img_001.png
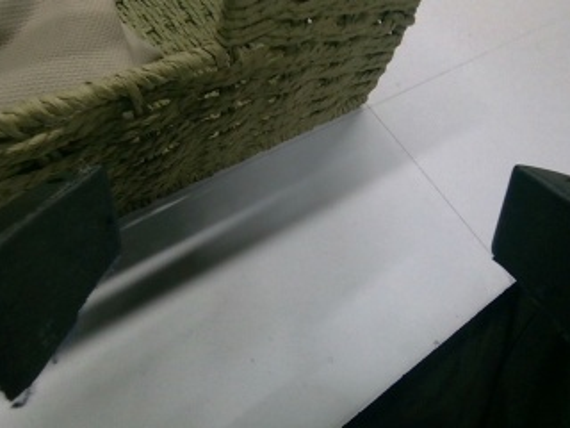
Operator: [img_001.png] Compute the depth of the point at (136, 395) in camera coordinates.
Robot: 12.7 centimeters
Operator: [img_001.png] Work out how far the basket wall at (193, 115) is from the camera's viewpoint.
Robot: 12.2 centimeters
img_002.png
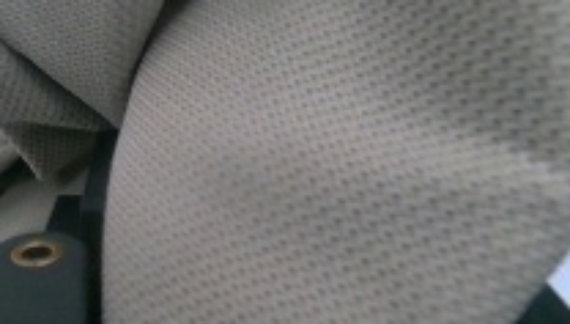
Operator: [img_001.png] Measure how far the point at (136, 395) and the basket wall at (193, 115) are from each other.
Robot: 9.4 centimeters
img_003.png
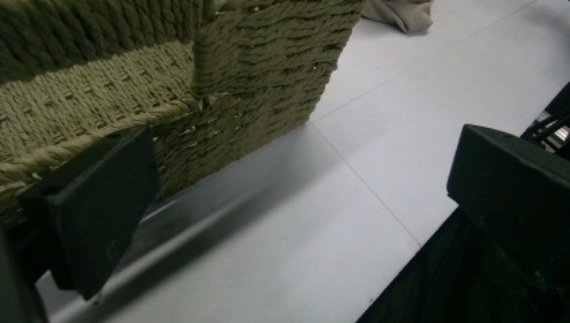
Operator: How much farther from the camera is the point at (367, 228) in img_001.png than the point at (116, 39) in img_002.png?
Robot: 8.6 centimeters
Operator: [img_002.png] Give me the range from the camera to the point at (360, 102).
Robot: 6.9 centimeters
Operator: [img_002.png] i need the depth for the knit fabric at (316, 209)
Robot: 6.5 centimeters
